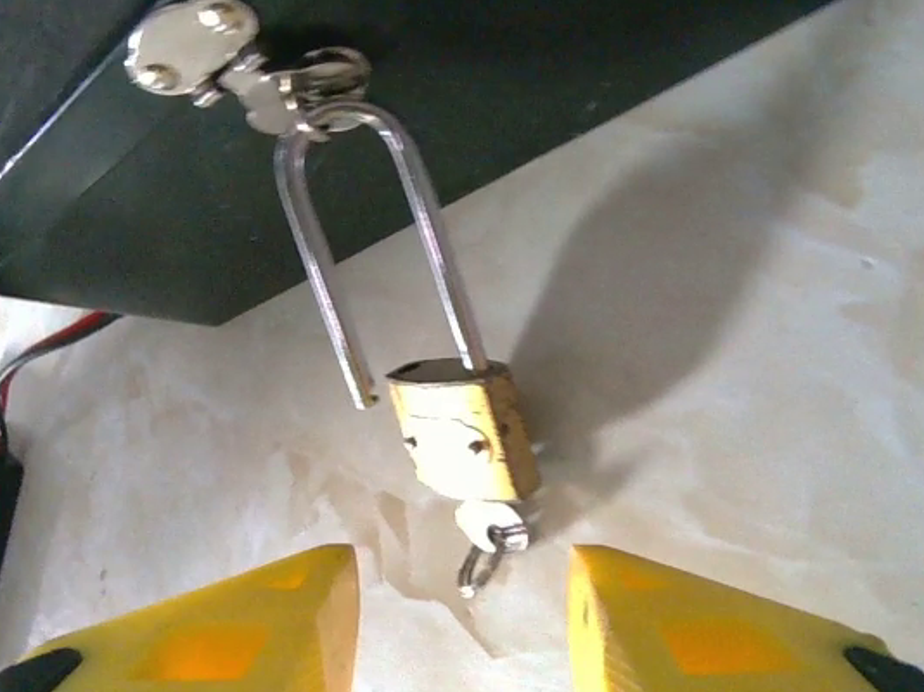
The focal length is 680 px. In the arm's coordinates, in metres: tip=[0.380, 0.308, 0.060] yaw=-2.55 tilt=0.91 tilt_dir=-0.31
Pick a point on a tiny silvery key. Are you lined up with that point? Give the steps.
Tiny silvery key: at (490, 542)
Going straight down, the gripper lands at: (615, 547)
Error right in the picture ~ -0.029 m
Error up in the picture ~ -0.001 m
Picture right, in the arm's axes = (cos(yaw), sin(yaw)) = (cos(-2.55), sin(-2.55)) = (-0.830, -0.558)
Picture up, in the arm's axes = (-sin(yaw), cos(yaw)) = (0.558, -0.830)
Move = error right * picture right + error up * picture up = -0.029 * (-0.830, -0.558) + (-0.001) * (0.558, -0.830) = (0.024, 0.017) m
Target = tip + move = (0.380, 0.308) + (0.024, 0.017) = (0.404, 0.325) m
Distance to move = sqrt(0.024**2 + 0.017**2) = 0.029 m
Lined up (within 0.02 m)? 0.029 >= 0.02, so no
